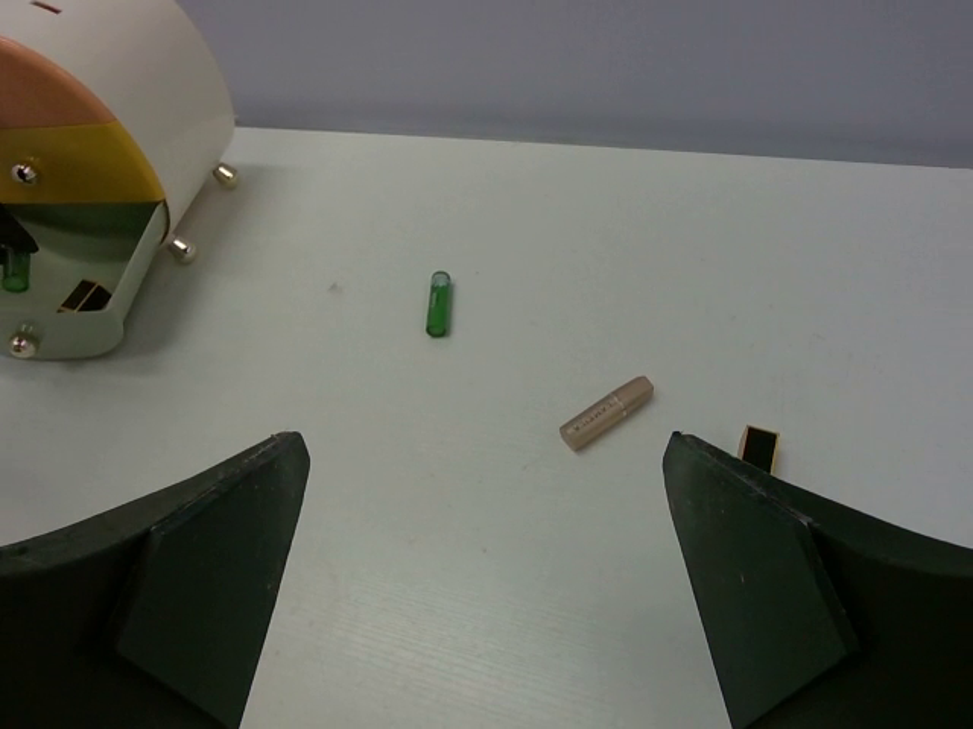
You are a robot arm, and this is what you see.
Q: Suppose the green tube near (441, 287) stays put and the rose-gold tube near (613, 409) is blown away from it. Would the rose-gold tube near (613, 409) drift to the right in the photo?
A: yes
Q: Looking at the front of a transparency of this image, is the rose-gold tube near (613, 409) on the left or right of the green tube near (441, 287)?
A: right
Q: With y measured upward from the image's bottom edge, which of the green tube near (441, 287) or the rose-gold tube near (613, 409) comes first when sorting by y descending?
A: the green tube
